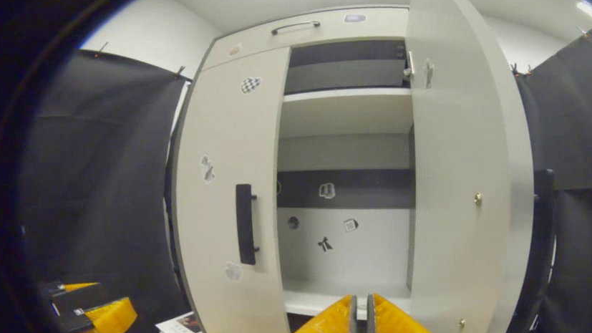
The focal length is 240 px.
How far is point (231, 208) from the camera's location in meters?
0.415

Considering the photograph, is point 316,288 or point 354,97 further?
point 316,288

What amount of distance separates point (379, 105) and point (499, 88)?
357 mm

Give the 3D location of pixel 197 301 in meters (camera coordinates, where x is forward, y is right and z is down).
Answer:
(0.436, -0.274, 0.344)

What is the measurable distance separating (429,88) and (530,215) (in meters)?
0.207

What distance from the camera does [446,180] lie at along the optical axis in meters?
0.163

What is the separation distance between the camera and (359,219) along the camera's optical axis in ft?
1.871

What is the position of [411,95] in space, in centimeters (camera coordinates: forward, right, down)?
(34.7, 18.8, -15.0)

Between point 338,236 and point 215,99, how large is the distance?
50.4 centimetres

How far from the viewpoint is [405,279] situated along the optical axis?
1.605ft

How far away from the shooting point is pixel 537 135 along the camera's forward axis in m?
0.600

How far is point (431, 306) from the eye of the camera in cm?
16.4

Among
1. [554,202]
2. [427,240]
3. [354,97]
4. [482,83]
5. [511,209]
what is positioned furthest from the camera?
[554,202]

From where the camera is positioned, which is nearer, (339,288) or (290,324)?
(290,324)

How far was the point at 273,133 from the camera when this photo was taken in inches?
16.11

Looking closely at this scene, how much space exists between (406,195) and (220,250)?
0.465 metres

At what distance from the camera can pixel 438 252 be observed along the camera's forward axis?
17.2 cm
